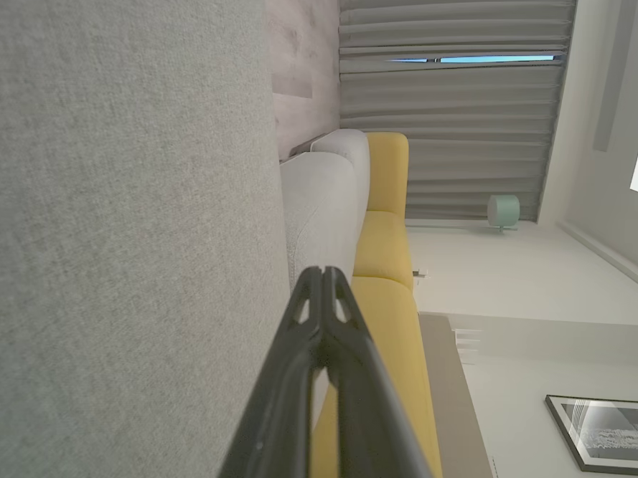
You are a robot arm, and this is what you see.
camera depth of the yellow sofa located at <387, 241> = 218.3 centimetres
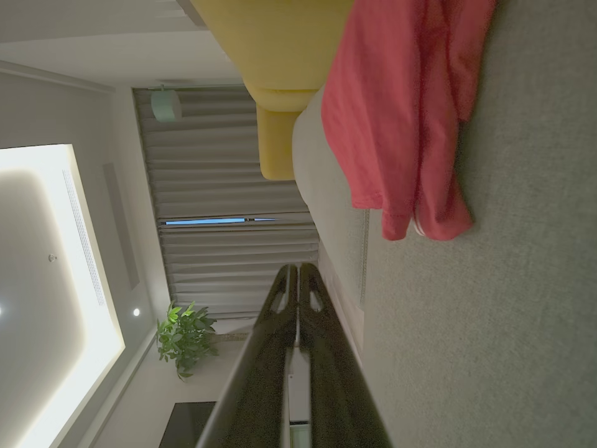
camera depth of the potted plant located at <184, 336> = 320.0 centimetres
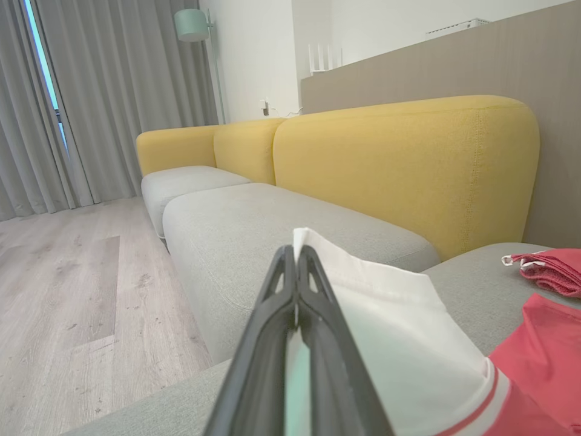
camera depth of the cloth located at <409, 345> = 11.8 centimetres
